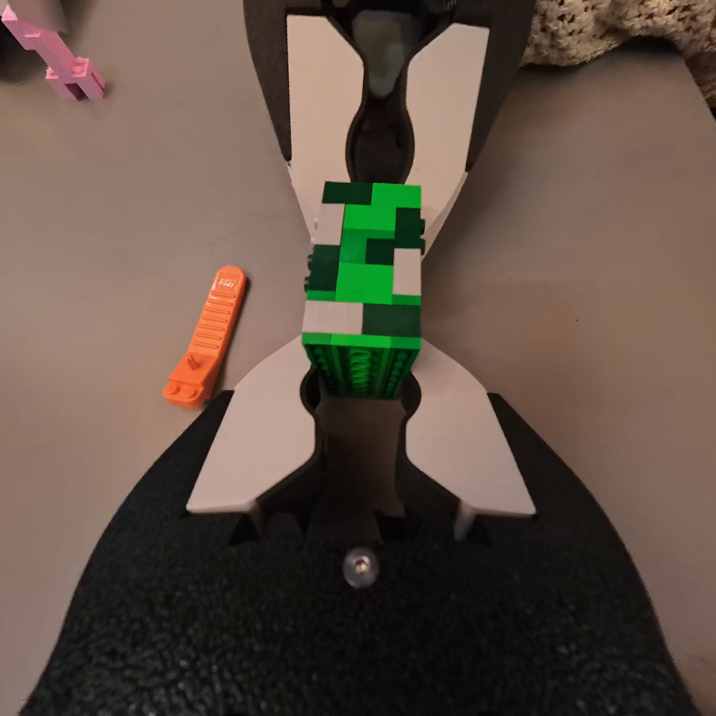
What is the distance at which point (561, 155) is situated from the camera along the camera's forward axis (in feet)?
0.590

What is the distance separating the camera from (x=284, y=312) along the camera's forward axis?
0.154 metres

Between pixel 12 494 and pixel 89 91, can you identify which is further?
pixel 89 91

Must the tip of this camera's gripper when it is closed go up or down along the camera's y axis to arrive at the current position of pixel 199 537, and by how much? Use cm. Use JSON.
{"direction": "down", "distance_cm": 4.3}

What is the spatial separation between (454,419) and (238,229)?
0.506ft

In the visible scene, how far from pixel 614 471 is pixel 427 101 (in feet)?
0.549

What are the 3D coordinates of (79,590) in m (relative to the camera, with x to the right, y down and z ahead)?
(-0.046, 0.039, 0.050)

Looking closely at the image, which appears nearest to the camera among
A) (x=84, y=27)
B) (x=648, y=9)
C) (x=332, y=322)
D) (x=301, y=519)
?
(x=332, y=322)

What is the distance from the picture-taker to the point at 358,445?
135 mm

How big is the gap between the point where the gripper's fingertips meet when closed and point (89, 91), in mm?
240

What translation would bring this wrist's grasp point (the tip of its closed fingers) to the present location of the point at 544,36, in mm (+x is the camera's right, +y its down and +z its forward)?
(116, -192, 44)

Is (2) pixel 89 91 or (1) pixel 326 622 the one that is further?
(2) pixel 89 91

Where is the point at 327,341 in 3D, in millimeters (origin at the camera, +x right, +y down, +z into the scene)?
(-8, -5, 80)

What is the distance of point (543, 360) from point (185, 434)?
0.151 meters

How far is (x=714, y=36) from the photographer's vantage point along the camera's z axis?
189 mm

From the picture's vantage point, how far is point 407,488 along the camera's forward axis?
2.89 inches

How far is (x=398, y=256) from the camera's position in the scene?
8.7cm

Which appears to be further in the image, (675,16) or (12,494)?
(675,16)

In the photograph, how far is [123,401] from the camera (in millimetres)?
141

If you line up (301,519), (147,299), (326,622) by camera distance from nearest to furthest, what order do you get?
1. (326,622)
2. (301,519)
3. (147,299)

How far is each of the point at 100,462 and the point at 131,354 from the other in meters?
0.051

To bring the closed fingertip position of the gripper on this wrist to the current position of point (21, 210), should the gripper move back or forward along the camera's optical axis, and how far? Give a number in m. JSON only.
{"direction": "forward", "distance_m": 0.028}

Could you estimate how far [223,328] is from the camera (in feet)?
0.476

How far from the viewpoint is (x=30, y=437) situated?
13.7 cm

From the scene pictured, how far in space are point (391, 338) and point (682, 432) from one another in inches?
5.99

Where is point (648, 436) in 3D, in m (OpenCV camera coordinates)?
(0.130, 0.035, 0.134)

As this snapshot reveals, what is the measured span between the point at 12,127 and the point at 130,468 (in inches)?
9.24
